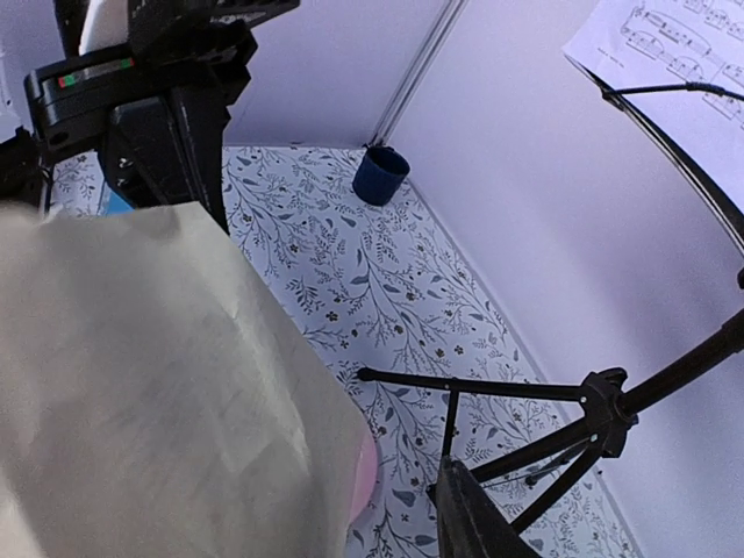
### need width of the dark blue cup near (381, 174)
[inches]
3.3 inches

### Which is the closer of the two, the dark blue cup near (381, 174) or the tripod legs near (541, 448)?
The tripod legs

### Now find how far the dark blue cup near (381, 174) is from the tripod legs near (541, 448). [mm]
533 millimetres

